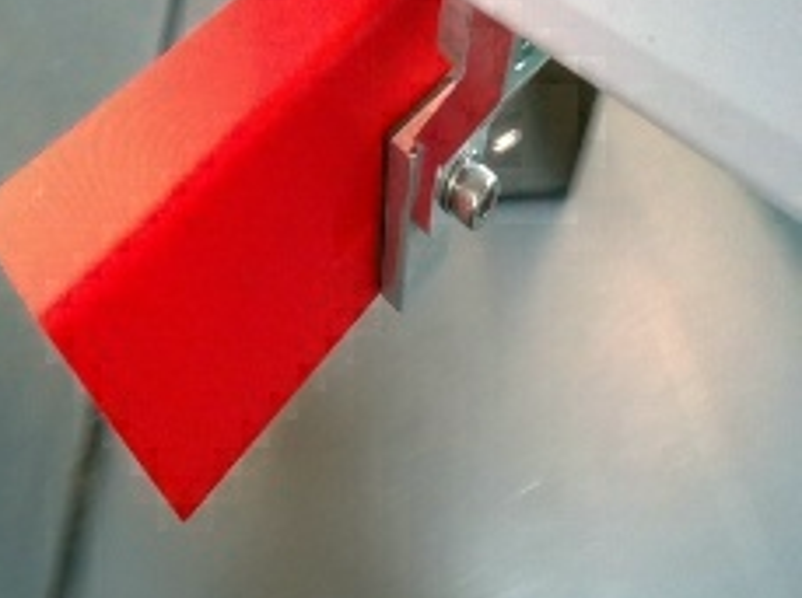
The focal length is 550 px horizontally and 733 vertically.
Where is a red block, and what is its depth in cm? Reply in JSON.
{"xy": [208, 236], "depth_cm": 9.2}
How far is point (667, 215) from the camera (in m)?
0.274
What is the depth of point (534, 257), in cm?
26.3
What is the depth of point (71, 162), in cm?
8.8
